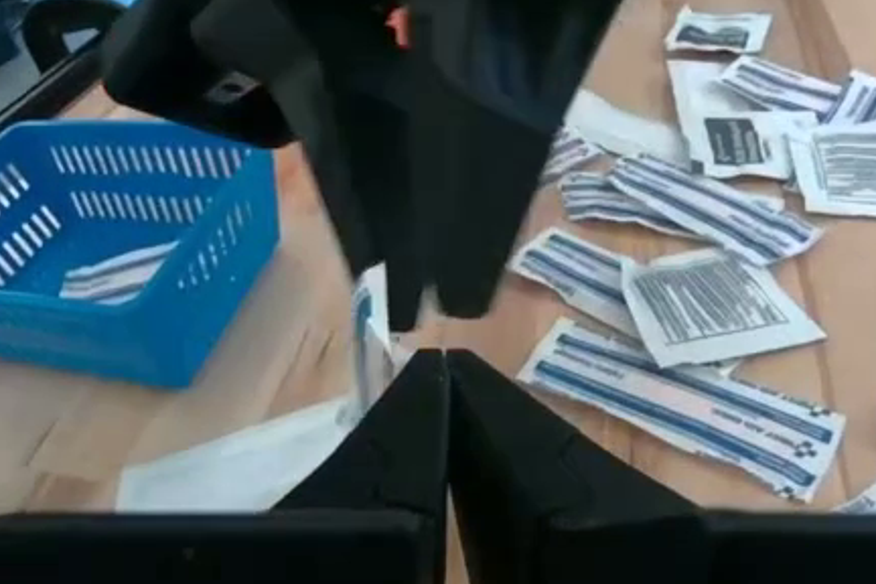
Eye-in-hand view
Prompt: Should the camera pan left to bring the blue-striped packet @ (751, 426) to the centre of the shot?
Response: no

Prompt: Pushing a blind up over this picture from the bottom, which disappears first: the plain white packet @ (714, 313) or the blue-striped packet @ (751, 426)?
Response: the blue-striped packet

